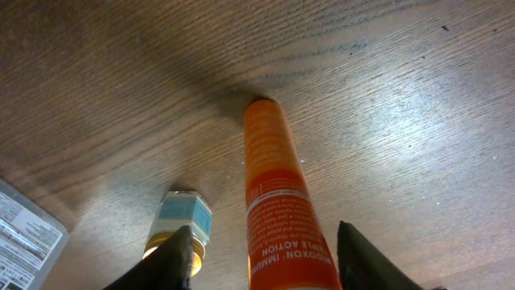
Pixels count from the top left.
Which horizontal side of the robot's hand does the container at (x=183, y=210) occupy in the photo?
left
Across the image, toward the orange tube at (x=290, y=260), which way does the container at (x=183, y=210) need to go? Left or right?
right
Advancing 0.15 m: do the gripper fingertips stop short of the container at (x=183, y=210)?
no
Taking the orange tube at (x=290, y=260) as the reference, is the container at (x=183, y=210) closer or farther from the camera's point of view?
farther
